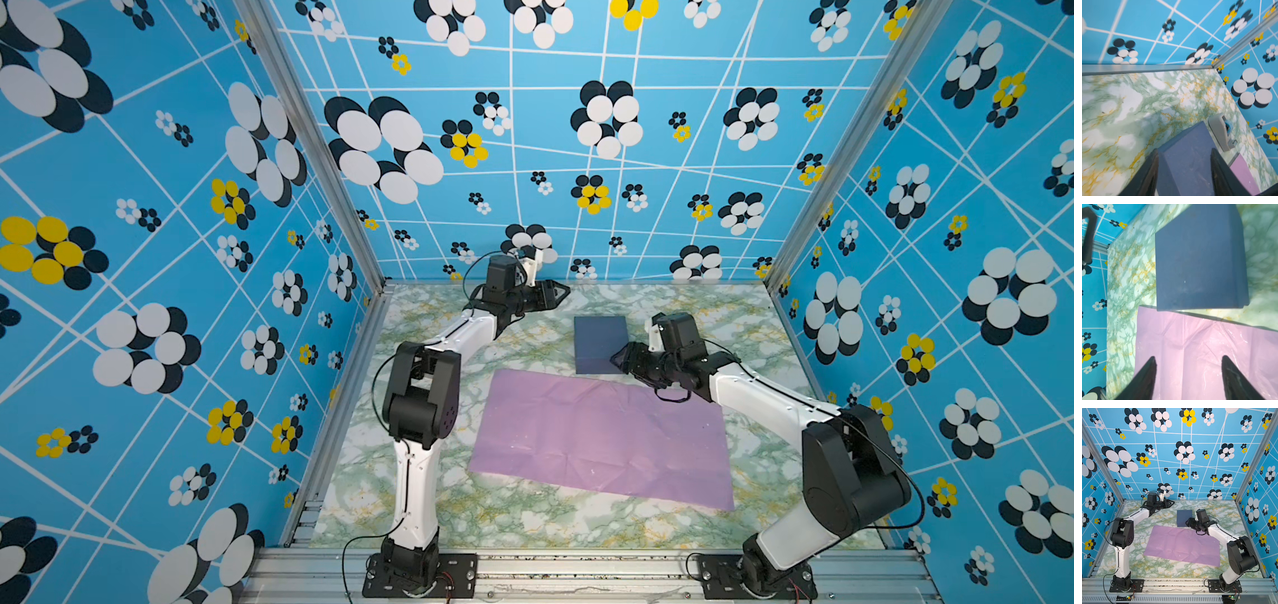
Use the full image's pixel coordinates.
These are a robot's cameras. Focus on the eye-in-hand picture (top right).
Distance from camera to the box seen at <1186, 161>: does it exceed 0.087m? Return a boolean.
true
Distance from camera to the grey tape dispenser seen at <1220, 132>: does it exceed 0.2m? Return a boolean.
true
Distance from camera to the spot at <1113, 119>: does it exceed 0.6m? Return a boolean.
false
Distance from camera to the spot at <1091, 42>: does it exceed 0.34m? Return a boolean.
false
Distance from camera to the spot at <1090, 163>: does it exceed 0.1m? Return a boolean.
true
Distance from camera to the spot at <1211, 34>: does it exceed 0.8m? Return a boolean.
false
